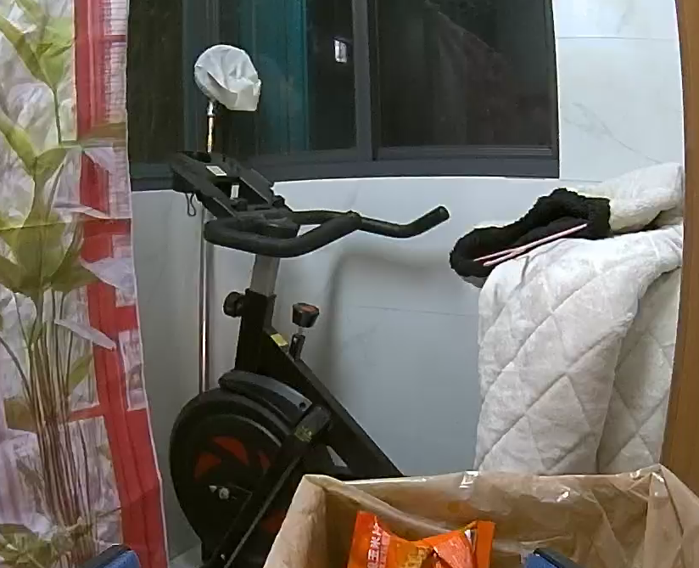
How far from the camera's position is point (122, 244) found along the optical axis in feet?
3.60

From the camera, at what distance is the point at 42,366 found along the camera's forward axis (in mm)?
956

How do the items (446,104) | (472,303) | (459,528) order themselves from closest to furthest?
(459,528) < (472,303) < (446,104)

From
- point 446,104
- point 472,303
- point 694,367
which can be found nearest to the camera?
point 694,367

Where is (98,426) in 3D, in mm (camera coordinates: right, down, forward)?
(-448, 242, 1054)

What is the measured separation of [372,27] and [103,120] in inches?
34.28

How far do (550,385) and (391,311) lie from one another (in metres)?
0.72

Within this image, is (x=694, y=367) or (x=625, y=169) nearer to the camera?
(x=694, y=367)

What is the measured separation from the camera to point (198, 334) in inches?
68.24

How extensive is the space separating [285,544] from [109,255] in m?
0.83

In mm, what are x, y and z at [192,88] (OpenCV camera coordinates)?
(-470, -611, 1853)

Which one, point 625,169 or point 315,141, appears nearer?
point 625,169

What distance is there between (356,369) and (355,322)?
0.393 ft

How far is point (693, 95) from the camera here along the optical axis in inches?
23.52

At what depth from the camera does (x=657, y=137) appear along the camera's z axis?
3.813 ft

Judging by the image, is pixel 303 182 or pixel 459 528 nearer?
pixel 459 528

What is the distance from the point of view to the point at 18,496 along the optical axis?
0.90m

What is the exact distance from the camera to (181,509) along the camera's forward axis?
153.7 centimetres

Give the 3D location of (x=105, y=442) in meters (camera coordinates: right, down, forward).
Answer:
(-0.443, 0.275, 1.067)

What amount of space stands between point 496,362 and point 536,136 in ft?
2.37

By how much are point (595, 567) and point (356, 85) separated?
1452 mm

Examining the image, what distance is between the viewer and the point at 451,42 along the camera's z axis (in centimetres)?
154.2

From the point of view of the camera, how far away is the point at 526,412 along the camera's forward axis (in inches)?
33.86
